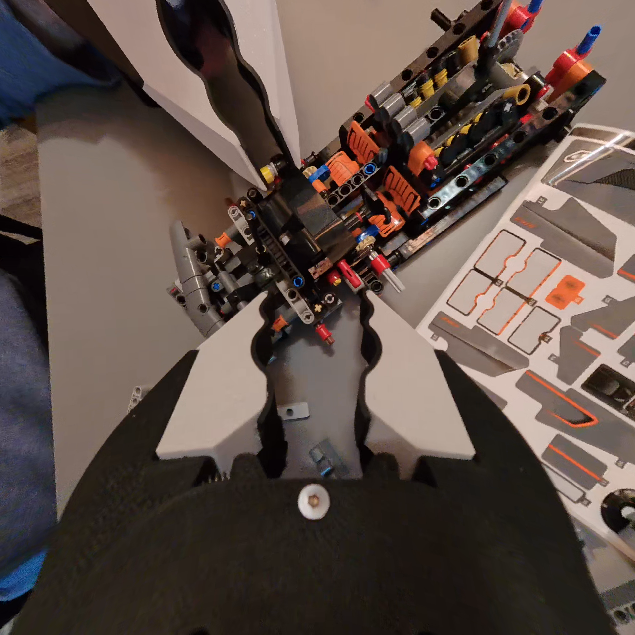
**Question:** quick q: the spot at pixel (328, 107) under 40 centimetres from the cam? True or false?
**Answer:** true

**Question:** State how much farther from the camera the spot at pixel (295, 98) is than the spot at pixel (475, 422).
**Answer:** 12 centimetres

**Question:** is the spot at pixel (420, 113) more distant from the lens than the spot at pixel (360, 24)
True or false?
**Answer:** false

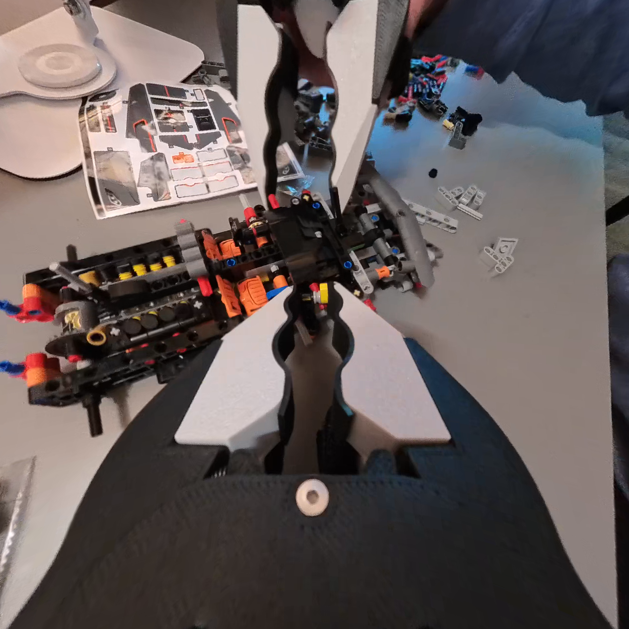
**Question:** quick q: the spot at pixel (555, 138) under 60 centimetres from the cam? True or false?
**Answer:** true

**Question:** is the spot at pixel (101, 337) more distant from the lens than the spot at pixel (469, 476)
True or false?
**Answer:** true

